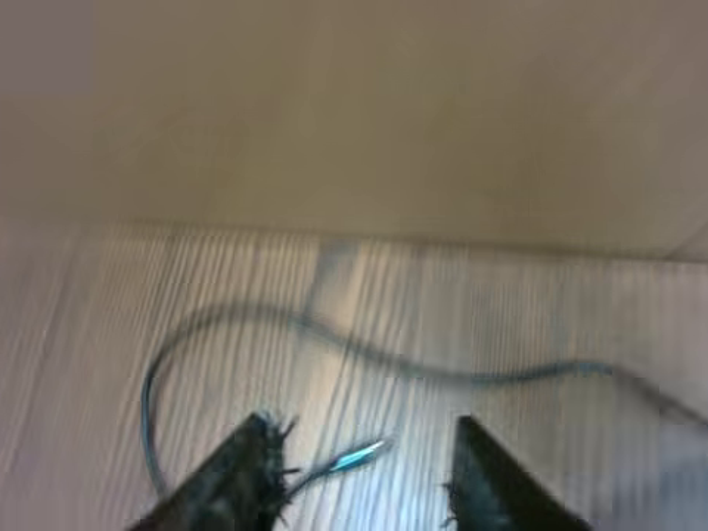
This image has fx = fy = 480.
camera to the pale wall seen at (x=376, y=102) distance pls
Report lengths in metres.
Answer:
0.188m.
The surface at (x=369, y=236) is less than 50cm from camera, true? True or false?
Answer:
True.
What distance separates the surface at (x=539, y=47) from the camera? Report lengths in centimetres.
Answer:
14.6cm.
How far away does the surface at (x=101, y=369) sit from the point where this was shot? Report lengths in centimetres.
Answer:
35.3cm.
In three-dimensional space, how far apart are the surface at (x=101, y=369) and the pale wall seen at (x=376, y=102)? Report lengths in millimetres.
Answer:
290mm.
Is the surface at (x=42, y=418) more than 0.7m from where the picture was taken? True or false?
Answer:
False.
